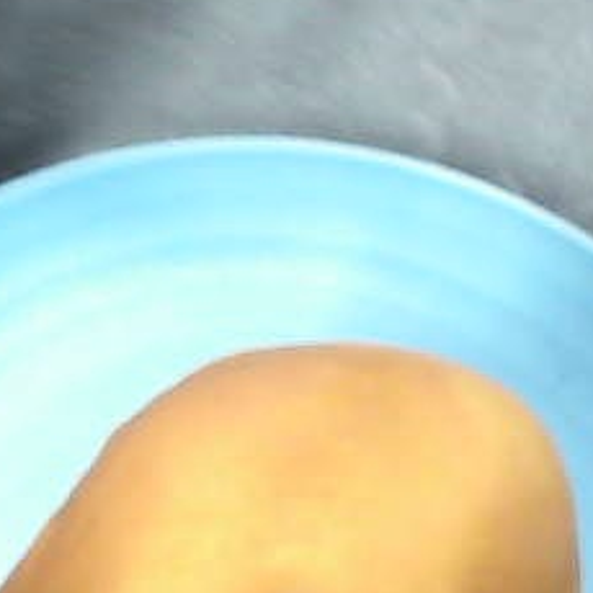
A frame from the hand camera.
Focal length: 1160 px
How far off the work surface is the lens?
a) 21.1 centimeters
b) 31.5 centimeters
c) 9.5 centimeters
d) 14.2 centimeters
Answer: a)
